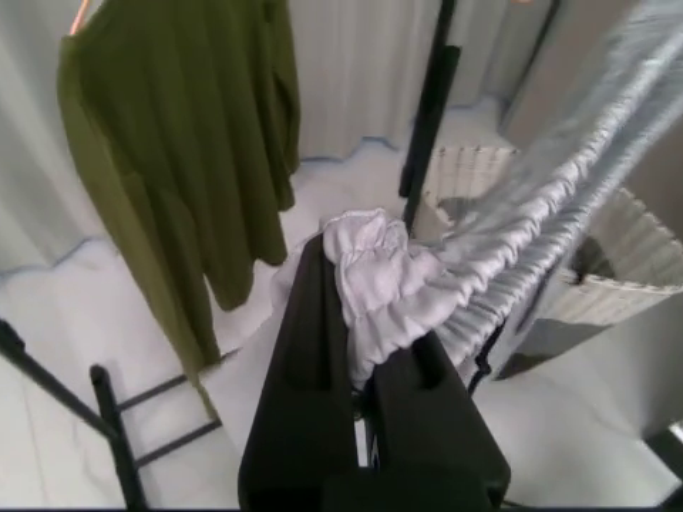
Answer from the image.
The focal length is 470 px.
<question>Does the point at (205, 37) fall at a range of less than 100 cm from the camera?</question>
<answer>yes</answer>
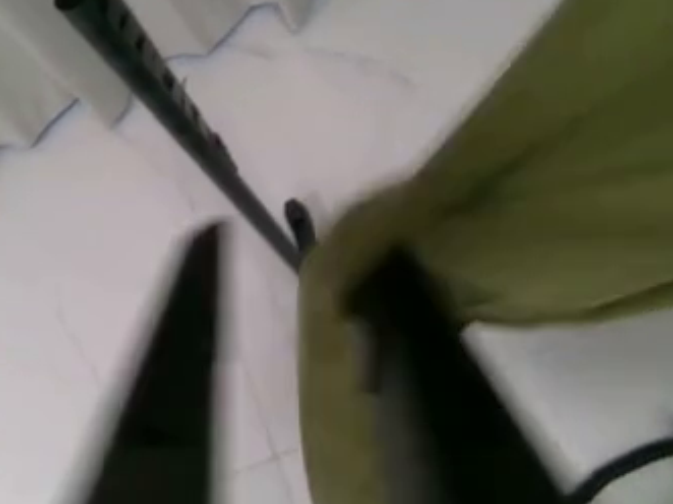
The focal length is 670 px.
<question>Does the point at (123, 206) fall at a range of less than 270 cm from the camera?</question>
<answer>yes</answer>
